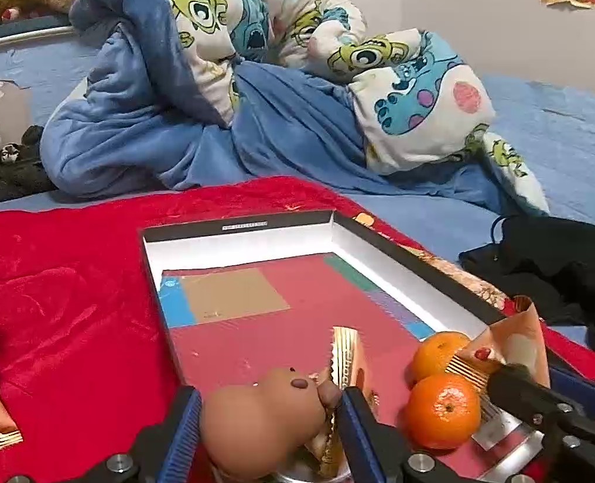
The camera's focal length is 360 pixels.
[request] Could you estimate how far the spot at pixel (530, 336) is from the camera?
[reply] 140 mm
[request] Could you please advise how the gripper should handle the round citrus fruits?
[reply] Please grip them gently and evenly so that the peel isn't bruised or split.
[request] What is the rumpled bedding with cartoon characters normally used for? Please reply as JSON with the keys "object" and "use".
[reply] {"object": "cartoon bedding", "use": "keeping someone warm in bed"}
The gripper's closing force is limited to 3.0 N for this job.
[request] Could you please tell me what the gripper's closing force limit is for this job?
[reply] The closing force limit for this job is 3.0 N.
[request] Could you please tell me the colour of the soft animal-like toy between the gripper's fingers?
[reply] Brown
